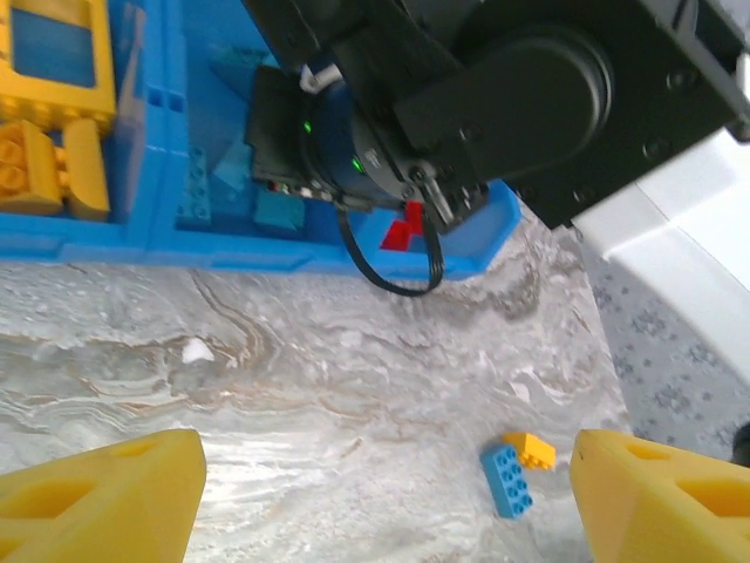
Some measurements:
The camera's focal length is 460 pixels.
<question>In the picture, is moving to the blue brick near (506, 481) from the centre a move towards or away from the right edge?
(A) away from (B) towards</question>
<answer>B</answer>
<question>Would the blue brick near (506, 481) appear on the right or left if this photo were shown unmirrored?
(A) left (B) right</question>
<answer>B</answer>
